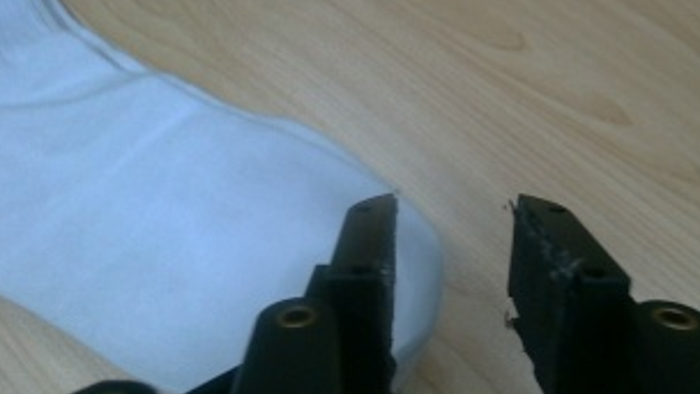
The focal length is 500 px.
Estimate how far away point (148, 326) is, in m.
0.150
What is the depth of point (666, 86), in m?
0.200
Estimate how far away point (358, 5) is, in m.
0.205
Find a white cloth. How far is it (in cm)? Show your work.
Position in the image: (134, 206)
Edge pixels: (9, 297), (150, 70)
Span in pixels = √((150 - 9)² + (297 - 70)²) = 267 px
Actual span ≈ 8.9 cm
Depth = focal length × actual span / span in pixels = 500 × 8.9 / 267 = 16.7 cm
